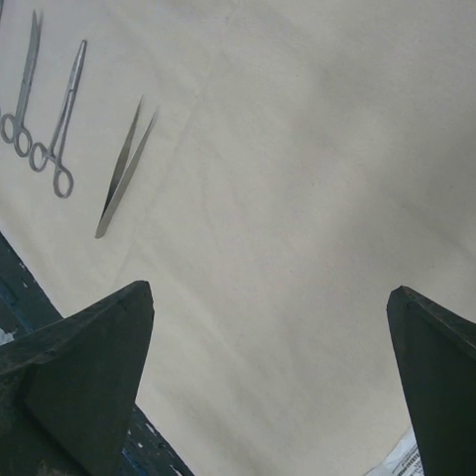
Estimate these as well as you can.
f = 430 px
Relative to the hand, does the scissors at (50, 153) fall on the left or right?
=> With respect to the fingers, the scissors at (50, 153) is located on the left.
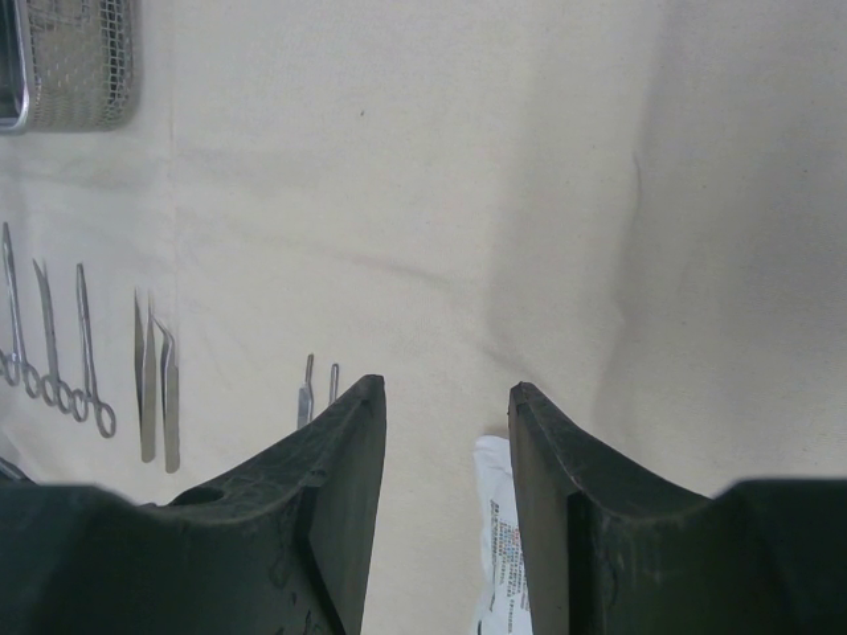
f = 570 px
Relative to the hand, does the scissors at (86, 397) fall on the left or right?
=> With respect to the fingers, the scissors at (86, 397) is located on the left.
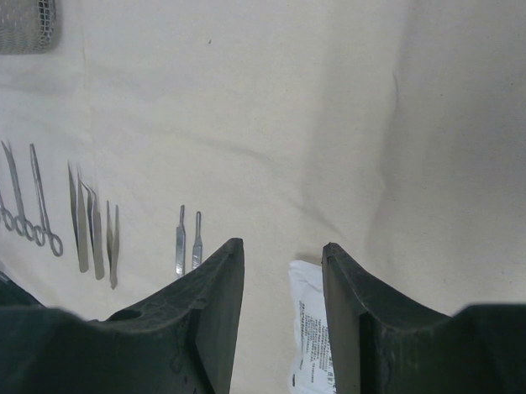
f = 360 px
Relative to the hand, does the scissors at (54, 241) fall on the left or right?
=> With respect to the fingers, the scissors at (54, 241) is located on the left.
